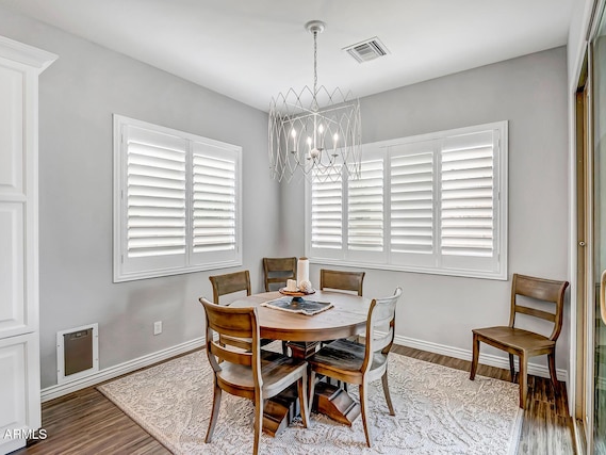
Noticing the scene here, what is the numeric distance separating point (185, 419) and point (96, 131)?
2366 millimetres

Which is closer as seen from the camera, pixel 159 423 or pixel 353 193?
pixel 159 423

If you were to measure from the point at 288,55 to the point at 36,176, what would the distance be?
2.13 metres

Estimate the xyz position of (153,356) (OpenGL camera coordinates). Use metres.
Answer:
(-1.43, -1.24, -3.35)

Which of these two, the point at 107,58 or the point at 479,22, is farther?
the point at 107,58

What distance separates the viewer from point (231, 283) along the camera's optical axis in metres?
3.22

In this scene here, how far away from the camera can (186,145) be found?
3.58 meters

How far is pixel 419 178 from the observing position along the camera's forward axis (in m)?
3.56

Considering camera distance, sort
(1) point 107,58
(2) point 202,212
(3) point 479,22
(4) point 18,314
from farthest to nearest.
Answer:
1. (2) point 202,212
2. (1) point 107,58
3. (3) point 479,22
4. (4) point 18,314

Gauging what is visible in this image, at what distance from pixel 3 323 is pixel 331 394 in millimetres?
2049

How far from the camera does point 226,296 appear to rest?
4121 millimetres

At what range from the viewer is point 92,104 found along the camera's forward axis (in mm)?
2891

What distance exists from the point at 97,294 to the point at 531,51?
4.23 metres

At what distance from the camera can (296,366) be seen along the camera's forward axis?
7.19 ft

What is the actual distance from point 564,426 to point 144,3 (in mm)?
3946

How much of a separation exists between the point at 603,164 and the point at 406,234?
2076 mm

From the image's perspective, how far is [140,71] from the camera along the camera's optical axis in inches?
126

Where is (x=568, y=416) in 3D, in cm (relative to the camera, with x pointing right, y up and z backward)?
(182, -129, -232)

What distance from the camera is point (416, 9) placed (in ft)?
7.75

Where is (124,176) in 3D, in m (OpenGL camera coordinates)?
(-1.58, 0.45, -3.08)

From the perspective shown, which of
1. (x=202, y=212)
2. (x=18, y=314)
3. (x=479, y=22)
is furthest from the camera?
(x=202, y=212)

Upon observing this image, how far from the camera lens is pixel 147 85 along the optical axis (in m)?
3.27

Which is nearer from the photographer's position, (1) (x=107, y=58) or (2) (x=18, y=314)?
(2) (x=18, y=314)
